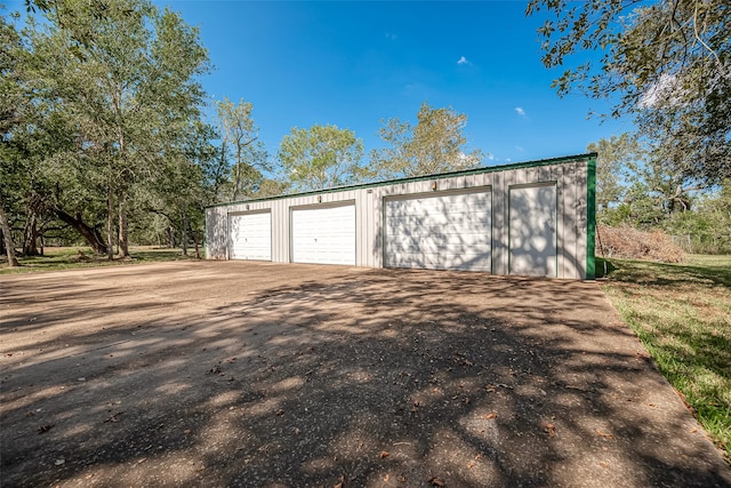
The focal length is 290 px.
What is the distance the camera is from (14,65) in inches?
506

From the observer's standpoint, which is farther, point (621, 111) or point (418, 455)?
point (621, 111)

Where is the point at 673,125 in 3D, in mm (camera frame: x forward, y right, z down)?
(6469, 6792, -2621)

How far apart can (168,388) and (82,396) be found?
0.56 meters

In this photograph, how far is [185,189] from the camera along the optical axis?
53.4 ft

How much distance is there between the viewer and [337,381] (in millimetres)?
2271

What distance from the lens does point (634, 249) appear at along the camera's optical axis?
13.4 m

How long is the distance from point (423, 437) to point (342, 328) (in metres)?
2.03

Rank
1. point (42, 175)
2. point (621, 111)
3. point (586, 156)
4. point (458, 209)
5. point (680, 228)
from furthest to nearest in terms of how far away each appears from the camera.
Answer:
point (680, 228) > point (42, 175) > point (458, 209) > point (586, 156) > point (621, 111)

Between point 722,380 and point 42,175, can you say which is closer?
point 722,380

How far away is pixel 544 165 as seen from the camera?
7.38 m

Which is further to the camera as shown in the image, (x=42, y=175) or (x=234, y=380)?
(x=42, y=175)

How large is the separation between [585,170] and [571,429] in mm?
7162

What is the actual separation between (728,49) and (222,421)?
8796 millimetres

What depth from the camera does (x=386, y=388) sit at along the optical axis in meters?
2.15

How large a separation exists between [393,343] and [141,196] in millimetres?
16414

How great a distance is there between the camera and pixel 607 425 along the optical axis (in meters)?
1.70

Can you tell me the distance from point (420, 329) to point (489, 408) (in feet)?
5.21

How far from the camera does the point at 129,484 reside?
1323mm

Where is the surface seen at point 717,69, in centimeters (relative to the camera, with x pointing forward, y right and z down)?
(469, 563, -279)

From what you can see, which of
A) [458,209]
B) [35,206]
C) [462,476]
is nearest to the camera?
[462,476]

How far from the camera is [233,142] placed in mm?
20797

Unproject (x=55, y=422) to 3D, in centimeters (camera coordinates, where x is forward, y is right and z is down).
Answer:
(181, -191, 110)
